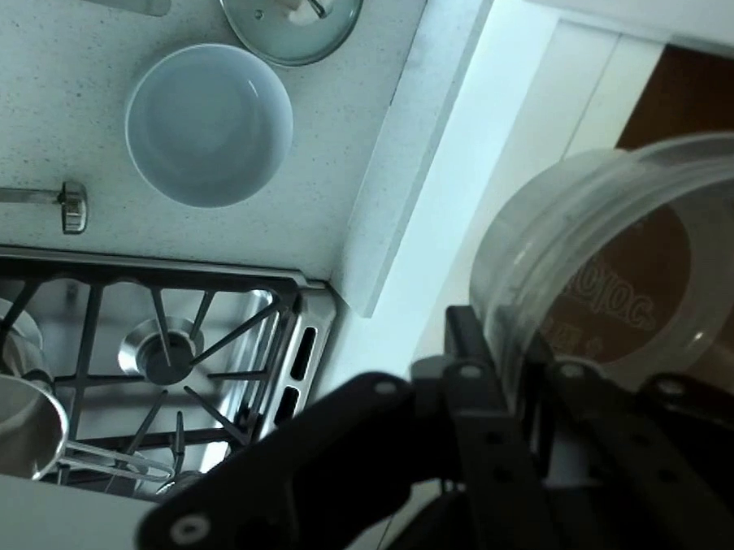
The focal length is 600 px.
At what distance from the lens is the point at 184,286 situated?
2.438ft

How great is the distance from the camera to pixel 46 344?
71.7 centimetres

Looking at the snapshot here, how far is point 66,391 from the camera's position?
0.744 metres

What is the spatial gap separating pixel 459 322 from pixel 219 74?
593 mm

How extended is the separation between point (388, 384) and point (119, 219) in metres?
0.656

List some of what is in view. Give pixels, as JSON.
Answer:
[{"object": "clear container", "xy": [704, 283]}]

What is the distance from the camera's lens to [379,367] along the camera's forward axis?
826mm

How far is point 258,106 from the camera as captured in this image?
69.5 cm

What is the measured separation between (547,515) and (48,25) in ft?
2.151

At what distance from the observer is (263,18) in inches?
26.10

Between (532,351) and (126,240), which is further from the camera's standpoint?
(126,240)

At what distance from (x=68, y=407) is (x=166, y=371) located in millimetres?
122

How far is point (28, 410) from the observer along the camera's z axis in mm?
688

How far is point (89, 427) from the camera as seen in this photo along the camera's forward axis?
0.808m

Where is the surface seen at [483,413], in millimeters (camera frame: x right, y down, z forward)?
(21, 24, 104)

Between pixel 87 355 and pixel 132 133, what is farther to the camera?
pixel 87 355

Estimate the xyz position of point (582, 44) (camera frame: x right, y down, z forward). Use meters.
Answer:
(0.081, -0.087, 0.224)

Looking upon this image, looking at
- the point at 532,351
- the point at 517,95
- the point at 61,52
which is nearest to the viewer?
the point at 532,351
